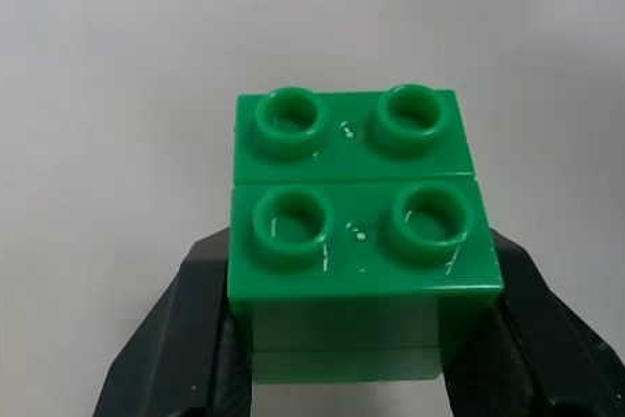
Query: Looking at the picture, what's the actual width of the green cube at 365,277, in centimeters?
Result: Around 3.4 cm across.
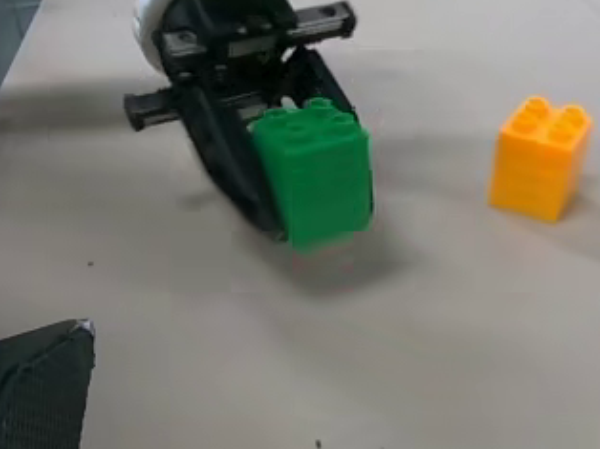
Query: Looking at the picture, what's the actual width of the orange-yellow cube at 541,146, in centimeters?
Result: Around 3.3 cm across.
